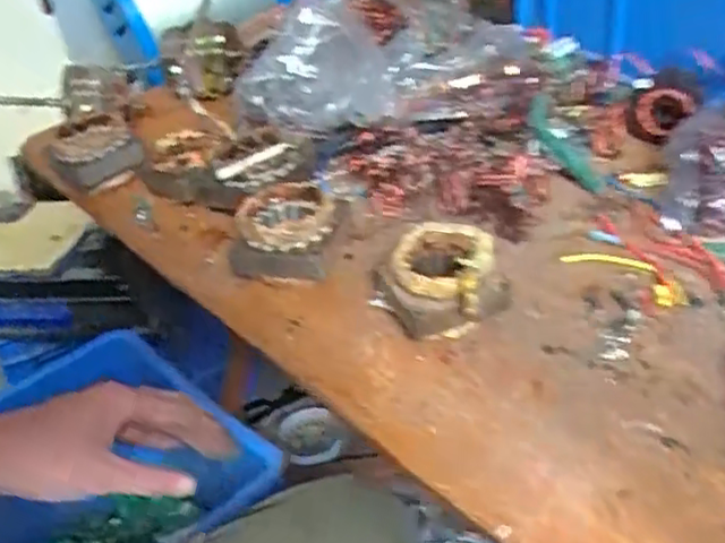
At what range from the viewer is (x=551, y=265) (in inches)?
22.15

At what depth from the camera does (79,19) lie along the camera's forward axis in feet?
4.577

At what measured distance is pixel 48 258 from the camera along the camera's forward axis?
1.222 metres

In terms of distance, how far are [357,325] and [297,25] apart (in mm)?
322

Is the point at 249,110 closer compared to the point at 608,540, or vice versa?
the point at 608,540

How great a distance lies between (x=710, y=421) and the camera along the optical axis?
1.397 ft

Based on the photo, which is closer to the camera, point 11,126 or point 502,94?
point 502,94

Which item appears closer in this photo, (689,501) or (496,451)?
(689,501)

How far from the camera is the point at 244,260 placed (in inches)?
22.75

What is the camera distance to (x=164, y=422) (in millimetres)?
495

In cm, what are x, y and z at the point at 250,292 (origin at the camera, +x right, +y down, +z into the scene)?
(-8.8, 1.6, 58.5)

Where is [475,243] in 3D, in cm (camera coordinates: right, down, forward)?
(7.6, -1.9, 50.1)

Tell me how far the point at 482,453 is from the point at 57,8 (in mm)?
1333

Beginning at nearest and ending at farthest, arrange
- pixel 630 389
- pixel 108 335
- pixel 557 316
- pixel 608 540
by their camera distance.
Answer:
1. pixel 608 540
2. pixel 630 389
3. pixel 557 316
4. pixel 108 335

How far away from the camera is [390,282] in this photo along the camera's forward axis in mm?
505

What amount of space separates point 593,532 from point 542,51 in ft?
1.779

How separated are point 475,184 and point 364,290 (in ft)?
0.419

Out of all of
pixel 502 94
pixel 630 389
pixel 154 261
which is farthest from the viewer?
pixel 502 94

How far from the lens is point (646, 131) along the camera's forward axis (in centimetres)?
70.3

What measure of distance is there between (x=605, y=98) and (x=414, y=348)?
0.360 meters

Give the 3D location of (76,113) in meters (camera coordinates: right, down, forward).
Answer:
(-0.309, -0.171, 0.805)

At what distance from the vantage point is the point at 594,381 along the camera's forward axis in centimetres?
46.5

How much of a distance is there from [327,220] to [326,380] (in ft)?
0.447
